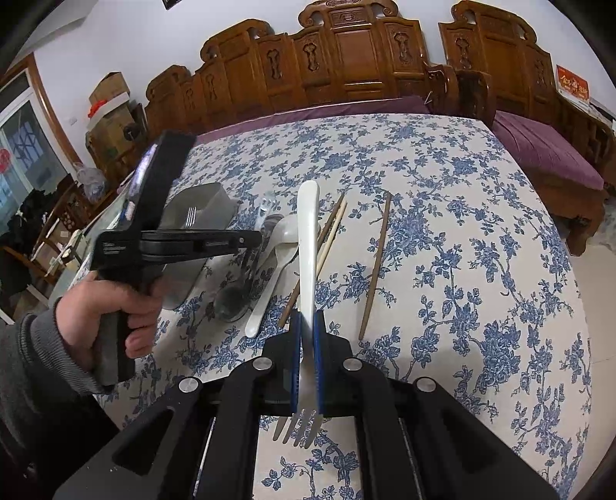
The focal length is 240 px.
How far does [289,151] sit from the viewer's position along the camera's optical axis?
1.574ft

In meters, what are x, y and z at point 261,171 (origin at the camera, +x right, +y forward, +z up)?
(-0.091, 0.452, 0.179)

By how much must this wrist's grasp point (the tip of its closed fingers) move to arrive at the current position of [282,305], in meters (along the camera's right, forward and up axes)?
(-0.026, 0.115, -0.011)

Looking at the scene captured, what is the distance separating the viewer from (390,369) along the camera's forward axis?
175mm

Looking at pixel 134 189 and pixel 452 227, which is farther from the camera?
pixel 452 227

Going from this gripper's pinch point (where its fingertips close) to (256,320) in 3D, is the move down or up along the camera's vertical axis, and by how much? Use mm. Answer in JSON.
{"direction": "down", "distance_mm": 27}

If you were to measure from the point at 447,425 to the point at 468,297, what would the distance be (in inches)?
7.20

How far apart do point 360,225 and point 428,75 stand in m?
1.049

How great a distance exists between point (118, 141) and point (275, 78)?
4.585 feet

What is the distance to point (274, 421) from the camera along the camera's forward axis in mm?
169

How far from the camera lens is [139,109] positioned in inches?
55.64

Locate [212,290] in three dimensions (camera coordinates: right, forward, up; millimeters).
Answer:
(-119, 282, -38)

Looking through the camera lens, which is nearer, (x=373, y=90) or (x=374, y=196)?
(x=374, y=196)

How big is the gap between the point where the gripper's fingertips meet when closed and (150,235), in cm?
11.8

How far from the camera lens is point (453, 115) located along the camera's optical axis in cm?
49.8

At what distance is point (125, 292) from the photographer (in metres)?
0.135

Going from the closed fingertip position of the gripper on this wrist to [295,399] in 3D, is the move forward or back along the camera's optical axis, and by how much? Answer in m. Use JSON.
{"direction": "back", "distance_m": 0.061}

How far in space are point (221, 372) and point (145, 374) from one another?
0.122 m

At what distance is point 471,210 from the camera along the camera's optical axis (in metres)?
0.255

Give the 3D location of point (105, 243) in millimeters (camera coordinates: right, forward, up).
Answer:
(-128, 111, 10)

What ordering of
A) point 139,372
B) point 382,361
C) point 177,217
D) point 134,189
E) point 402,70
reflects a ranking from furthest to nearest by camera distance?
1. point 402,70
2. point 177,217
3. point 139,372
4. point 382,361
5. point 134,189

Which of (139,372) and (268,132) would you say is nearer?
(139,372)

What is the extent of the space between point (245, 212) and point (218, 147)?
1.486 ft

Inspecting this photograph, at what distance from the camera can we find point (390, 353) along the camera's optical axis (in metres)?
0.184

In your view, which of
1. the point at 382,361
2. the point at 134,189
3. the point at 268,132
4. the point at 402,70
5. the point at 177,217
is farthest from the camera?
the point at 402,70

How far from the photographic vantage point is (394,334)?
19.4 centimetres

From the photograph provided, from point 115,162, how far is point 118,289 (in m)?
2.013
